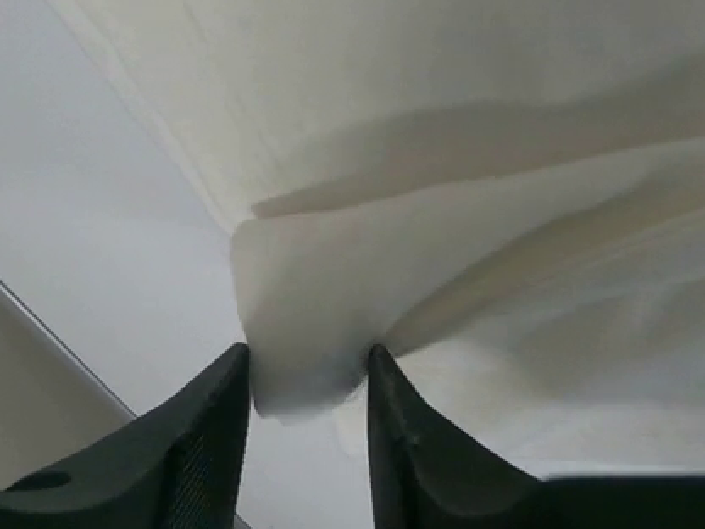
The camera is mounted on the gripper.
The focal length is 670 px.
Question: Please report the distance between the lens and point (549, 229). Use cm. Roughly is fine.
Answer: I'd say 13 cm.

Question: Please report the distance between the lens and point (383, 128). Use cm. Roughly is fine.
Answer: I'd say 13 cm.

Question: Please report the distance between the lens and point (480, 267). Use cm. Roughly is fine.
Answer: I'd say 14 cm.

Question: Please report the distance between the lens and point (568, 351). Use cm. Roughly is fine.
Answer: I'd say 16 cm.

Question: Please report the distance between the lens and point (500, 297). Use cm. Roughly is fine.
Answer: I'd say 15 cm.

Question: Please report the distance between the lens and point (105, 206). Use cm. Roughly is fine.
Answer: I'd say 18 cm.

